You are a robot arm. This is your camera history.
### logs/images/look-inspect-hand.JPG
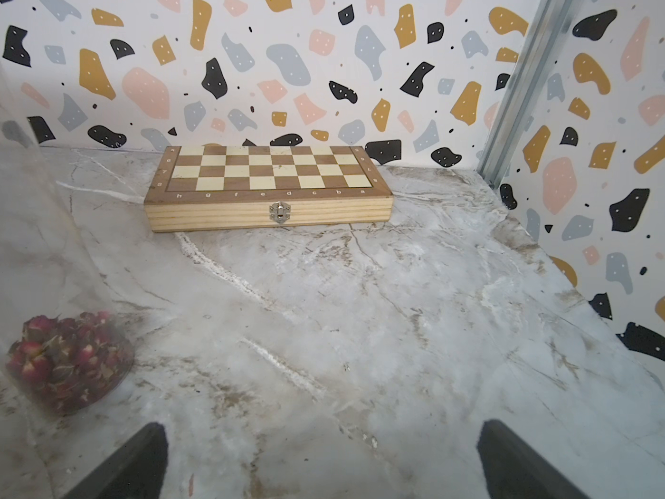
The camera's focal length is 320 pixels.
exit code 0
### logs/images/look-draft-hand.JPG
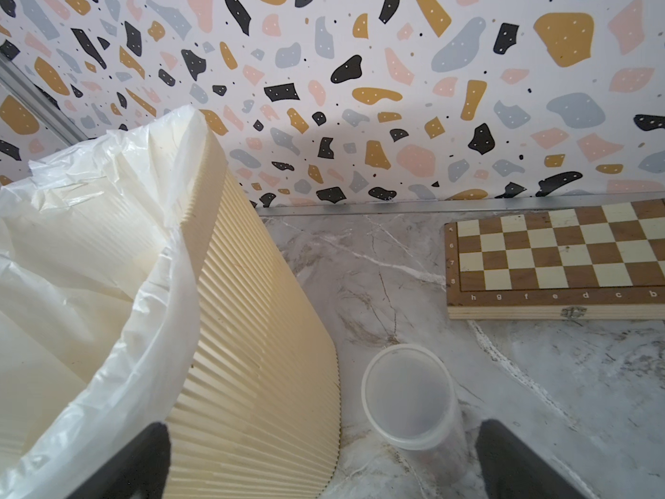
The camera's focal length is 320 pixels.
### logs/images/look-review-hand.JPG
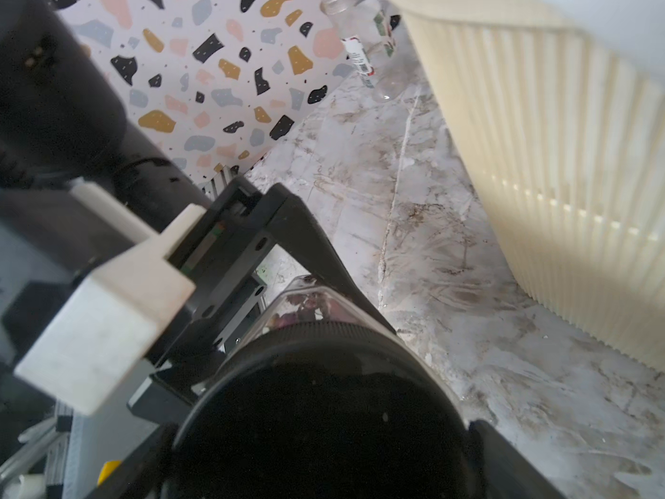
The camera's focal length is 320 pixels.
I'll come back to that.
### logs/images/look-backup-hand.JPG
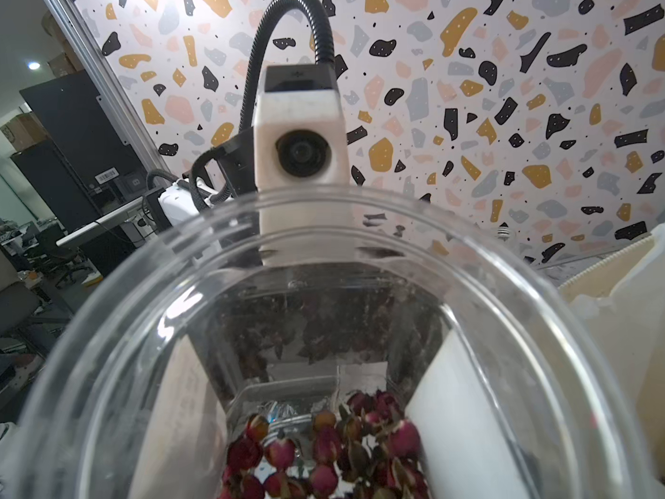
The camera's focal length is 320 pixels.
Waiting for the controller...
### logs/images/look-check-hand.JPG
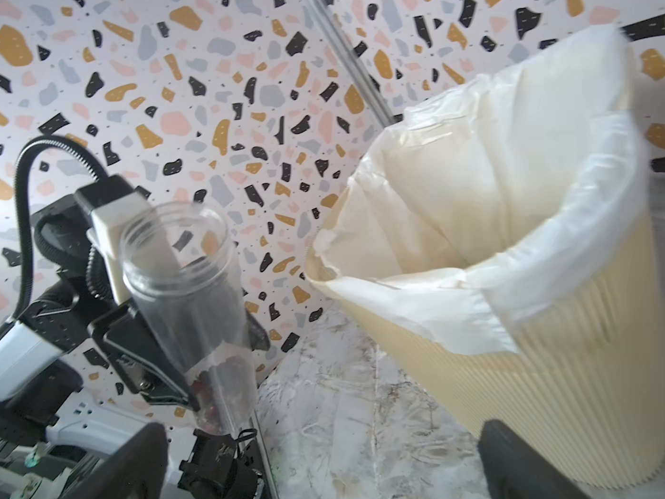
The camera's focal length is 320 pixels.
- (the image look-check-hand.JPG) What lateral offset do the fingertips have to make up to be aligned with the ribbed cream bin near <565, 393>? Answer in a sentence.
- Laterally, the ribbed cream bin near <565, 393> lies away from the gripper tips by 16.1 centimetres right.
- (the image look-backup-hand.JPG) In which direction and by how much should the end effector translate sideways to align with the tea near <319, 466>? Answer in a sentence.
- The side offset from the fingertips to the tea near <319, 466> works out to 0.2 centimetres left.
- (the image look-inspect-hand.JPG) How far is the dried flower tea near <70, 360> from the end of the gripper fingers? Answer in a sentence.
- Measured from the fingertips, the dried flower tea near <70, 360> is 14.9 centimetres away.
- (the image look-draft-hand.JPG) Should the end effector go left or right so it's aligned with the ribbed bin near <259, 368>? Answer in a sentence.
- Compared with the jaws, the ribbed bin near <259, 368> is off to the left.
